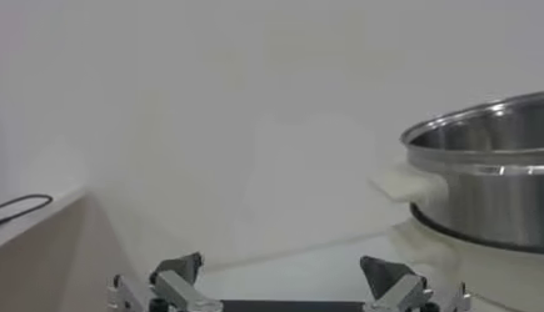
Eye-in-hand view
How far does point (385, 243) lie from the point of view of this shot, in centimeters? Return JSON.
Answer:
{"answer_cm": 68.9}
How far does point (239, 260) lie from the point of view of this shot, in centimeters? Return JSON.
Answer:
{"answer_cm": 74.3}
How far does point (355, 292) lie from the point of view of this shot, in centimeters? Return JSON.
Answer:
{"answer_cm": 56.7}
How far does point (515, 145) lie from the point of view of this shot, in centimeters? Return JSON.
Answer:
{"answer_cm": 49.7}
How far does point (59, 124) lie from the point of view of this shot, in centimeters? Return JSON.
Answer:
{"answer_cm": 70.7}
How far does point (210, 10) lie from the point of view of this shot, in centimeters? Return JSON.
Answer:
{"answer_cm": 67.9}
What depth would a depth sensor at the camera report for point (274, 4), in centimeters? Return JSON.
Answer:
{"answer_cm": 67.6}
Length of the straight line joining point (210, 10) and point (355, 292), in centimeters? Return JSON.
Answer:
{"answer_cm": 49.4}
